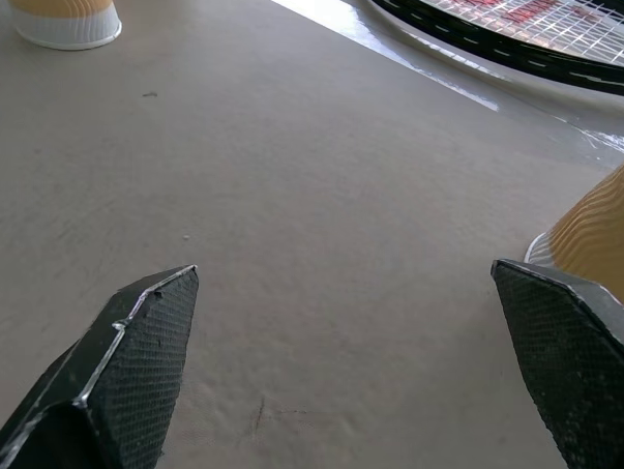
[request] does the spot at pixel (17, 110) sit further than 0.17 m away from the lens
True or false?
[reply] True.
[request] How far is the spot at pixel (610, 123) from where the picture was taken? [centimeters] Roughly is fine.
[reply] Roughly 30 cm from the viewpoint.
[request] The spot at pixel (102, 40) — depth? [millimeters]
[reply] 280 mm from the camera.
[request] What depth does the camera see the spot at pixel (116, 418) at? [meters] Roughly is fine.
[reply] The depth is 0.06 m.
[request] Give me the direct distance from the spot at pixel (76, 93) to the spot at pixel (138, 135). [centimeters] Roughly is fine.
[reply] Roughly 6 cm in a straight line.
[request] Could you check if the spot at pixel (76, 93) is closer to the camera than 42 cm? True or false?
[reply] True.
